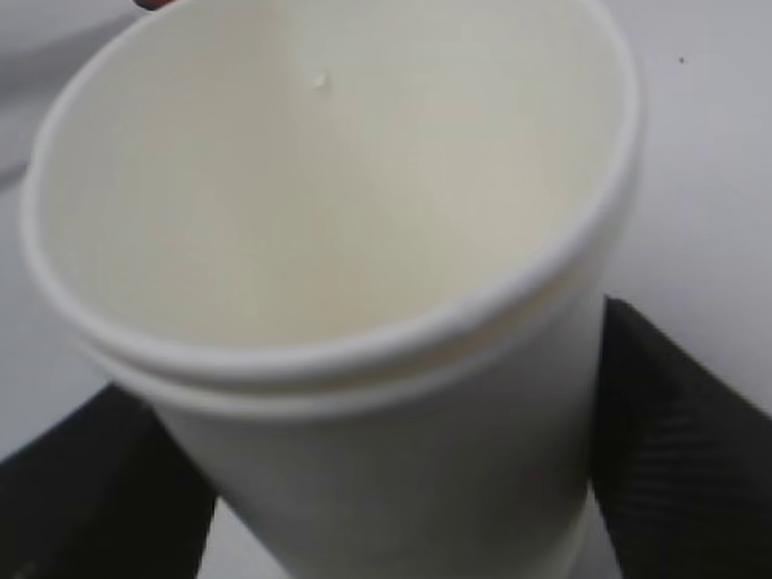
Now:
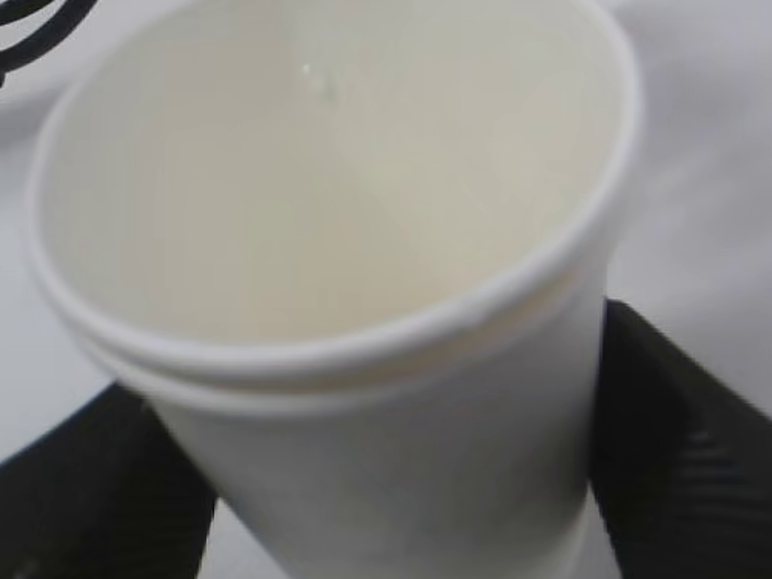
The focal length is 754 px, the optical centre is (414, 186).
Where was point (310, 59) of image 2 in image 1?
moved
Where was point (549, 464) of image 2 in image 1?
on the gripper
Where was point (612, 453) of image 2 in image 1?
on the gripper
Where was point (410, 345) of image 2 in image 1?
moved
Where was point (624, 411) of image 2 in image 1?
on the gripper
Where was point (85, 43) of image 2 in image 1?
out of view
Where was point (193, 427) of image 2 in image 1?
on the gripper
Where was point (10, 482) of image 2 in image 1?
on the gripper
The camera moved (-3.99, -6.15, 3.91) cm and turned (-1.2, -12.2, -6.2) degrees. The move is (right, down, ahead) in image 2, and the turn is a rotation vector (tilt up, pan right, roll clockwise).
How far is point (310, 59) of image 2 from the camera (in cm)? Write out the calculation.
Match in image 1: it moved, so can't triangulate
Depth ≈ 12.5 cm
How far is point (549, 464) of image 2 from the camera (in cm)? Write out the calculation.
Match in image 1: it moves with the camera, so can't triangulate
Depth ≈ 9.8 cm
